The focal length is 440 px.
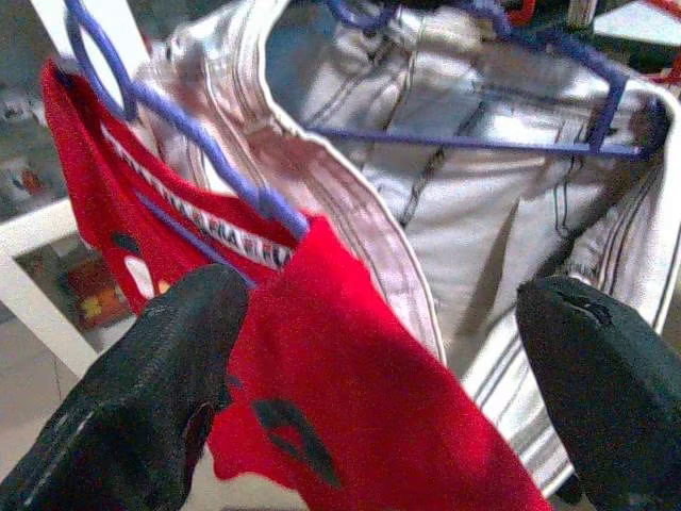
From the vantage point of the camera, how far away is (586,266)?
0.825 feet

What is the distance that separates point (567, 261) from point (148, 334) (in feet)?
0.868

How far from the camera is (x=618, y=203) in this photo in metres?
0.248

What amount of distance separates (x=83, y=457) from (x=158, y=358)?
15 millimetres

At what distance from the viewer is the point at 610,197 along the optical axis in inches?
10.12

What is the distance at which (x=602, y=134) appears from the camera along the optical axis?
0.237 metres

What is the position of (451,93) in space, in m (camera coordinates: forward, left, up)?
(0.256, -0.065, 0.098)

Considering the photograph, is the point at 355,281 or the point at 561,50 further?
the point at 561,50

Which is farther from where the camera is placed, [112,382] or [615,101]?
[615,101]

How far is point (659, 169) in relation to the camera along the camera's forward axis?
224 mm

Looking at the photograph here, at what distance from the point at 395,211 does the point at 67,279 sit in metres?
0.876

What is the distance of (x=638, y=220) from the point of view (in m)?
0.229

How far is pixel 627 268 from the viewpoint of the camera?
0.748 ft

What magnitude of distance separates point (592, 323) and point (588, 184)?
0.224 metres

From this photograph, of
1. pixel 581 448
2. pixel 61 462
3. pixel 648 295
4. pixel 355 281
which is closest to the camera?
pixel 61 462

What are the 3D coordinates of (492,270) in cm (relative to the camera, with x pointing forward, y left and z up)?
(32.5, -11.2, -1.0)

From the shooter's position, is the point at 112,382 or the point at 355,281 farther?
the point at 355,281

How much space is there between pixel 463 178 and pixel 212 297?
9.57 inches

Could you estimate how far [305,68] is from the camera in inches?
10.43

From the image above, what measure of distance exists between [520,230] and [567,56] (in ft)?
0.366

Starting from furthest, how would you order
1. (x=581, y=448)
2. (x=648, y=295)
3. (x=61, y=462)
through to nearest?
(x=648, y=295), (x=581, y=448), (x=61, y=462)

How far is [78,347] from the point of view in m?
0.930

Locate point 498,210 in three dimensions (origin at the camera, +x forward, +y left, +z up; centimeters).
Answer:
(30.0, -10.8, 3.3)
